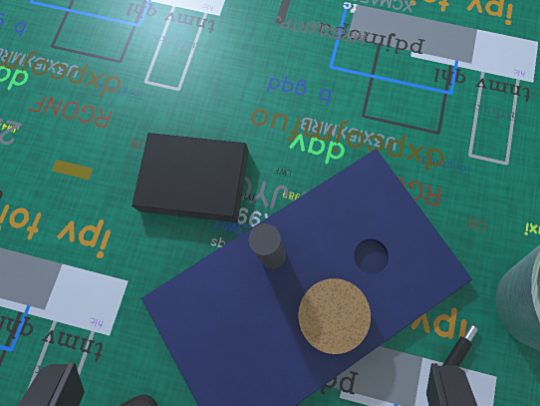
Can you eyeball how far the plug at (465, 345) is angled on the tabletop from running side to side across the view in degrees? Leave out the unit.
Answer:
52
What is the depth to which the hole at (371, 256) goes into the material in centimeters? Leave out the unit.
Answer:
0.9
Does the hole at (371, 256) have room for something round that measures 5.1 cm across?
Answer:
no
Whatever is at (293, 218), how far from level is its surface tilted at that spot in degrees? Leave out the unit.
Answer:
0
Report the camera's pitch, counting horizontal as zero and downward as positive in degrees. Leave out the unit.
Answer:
76
